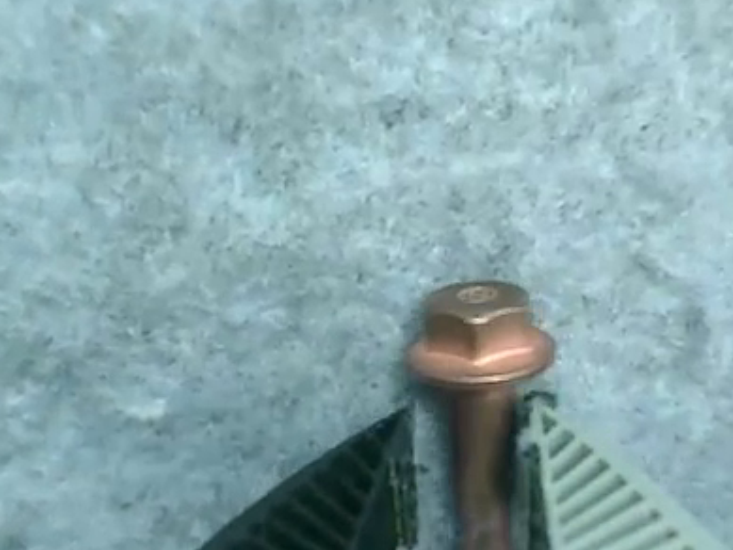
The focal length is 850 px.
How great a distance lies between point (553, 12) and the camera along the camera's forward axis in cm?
11.6

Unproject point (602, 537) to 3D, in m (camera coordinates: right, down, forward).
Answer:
(0.026, 0.030, 0.093)

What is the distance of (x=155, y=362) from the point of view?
0.122m

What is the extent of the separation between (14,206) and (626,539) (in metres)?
0.088

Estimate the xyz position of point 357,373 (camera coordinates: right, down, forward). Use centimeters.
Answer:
(-0.1, 1.4, 12.3)

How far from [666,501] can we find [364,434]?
4.2 centimetres

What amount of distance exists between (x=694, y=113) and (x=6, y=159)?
0.094 metres

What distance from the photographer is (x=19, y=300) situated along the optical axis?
0.120 meters

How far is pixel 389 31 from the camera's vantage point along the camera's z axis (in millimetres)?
116

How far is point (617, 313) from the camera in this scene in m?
0.124

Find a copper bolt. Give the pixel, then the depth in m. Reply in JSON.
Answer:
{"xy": [479, 341], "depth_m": 0.106}

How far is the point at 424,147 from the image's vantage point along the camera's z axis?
0.118m

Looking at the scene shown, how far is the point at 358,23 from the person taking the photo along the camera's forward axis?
0.378 feet

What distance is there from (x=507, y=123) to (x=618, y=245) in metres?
0.024

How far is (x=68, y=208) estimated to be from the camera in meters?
0.118
